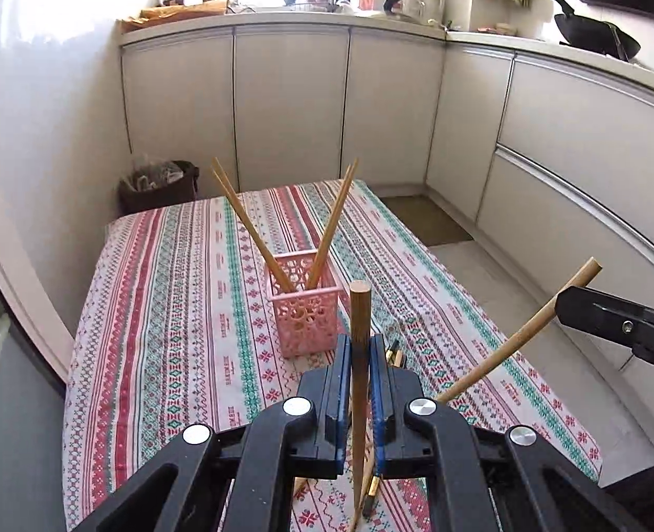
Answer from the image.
Operator: What's the camera's distance to the pink perforated plastic basket located at x=304, y=313, in mm?
Robot: Around 341 mm
Operator: What's the camera's distance to the point at x=516, y=260, in mm?
Robot: Around 919 mm
Operator: What's the camera's distance to the round bamboo chopstick located at x=361, y=320, in mm?
Robot: Around 109 mm
Operator: What's the camera's distance to the point at x=221, y=214, in mm?
Robot: Around 632 mm
Operator: What's the camera's distance to the point at x=308, y=106, in mm?
Robot: Around 1057 mm
Operator: What's the camera's distance to the point at x=476, y=362, in mm?
Robot: Around 360 mm
Operator: Depth of the point at x=286, y=148 from the viewer, in mm?
Robot: Around 1133 mm
Operator: Distance of the point at x=356, y=105 from the lens, in mm?
Robot: Around 1097 mm
